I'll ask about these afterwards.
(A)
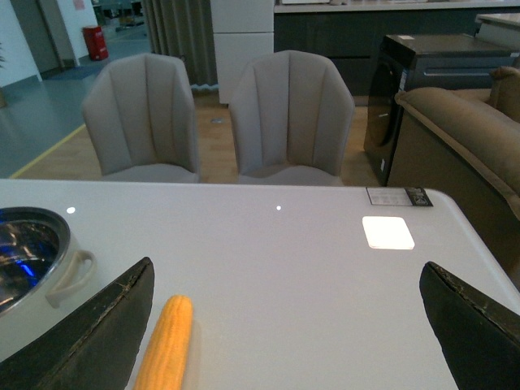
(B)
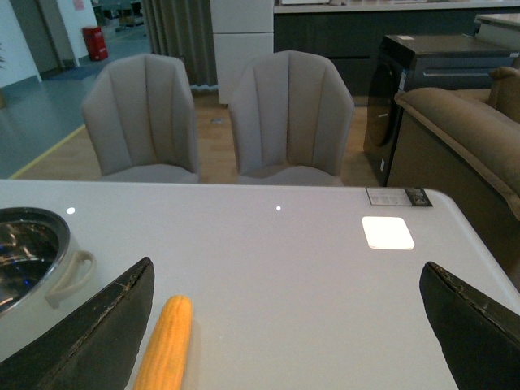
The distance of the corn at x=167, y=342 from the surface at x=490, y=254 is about 59 centimetres.
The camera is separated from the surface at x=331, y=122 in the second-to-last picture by 118 centimetres.
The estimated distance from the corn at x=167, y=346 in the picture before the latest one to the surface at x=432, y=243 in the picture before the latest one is 52 centimetres.
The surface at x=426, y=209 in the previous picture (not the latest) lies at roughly 72 centimetres from the camera.
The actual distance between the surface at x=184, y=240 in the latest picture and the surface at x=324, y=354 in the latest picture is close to 34 centimetres.
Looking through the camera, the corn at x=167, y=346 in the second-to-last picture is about 38 centimetres away.
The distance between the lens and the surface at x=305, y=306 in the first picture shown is 50 centimetres.
